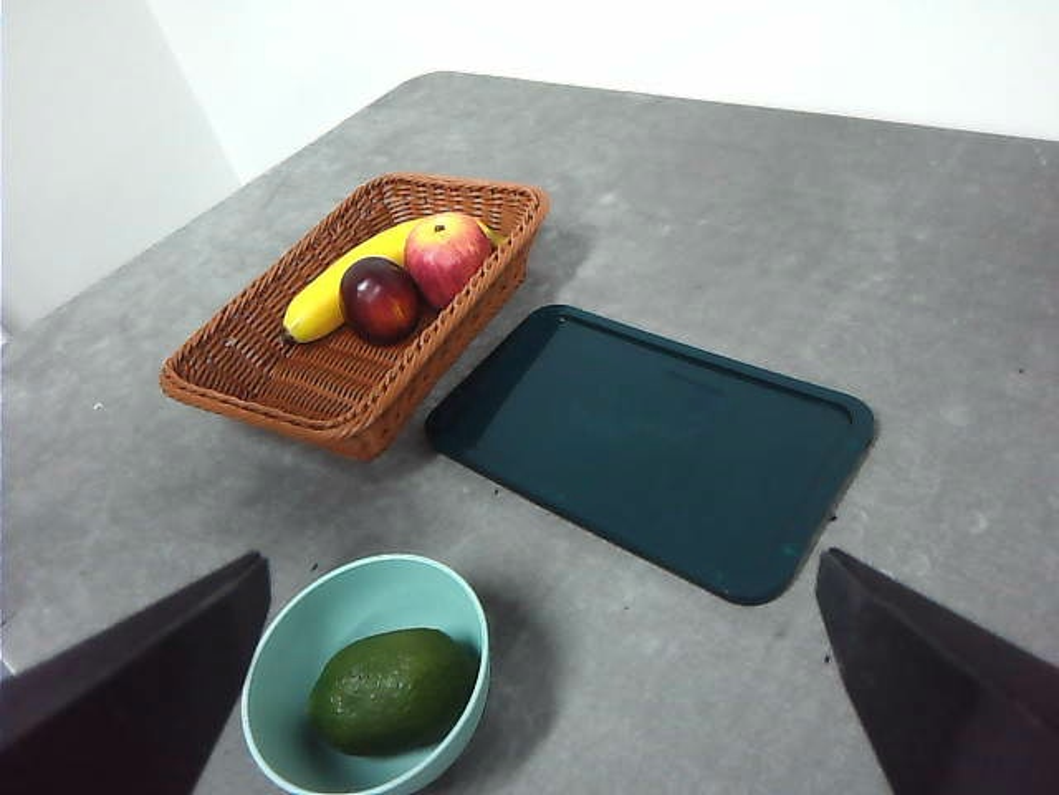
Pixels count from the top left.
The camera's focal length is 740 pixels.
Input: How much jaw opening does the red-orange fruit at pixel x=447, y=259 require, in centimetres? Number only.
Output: 7
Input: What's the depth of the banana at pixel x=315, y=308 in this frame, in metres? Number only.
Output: 0.59
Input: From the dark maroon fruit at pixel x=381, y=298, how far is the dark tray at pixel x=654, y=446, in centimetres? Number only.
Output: 24
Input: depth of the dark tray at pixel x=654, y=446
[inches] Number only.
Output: 19
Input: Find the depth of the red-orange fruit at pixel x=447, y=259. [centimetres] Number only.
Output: 57
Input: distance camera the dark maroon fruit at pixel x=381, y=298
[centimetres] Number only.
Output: 57
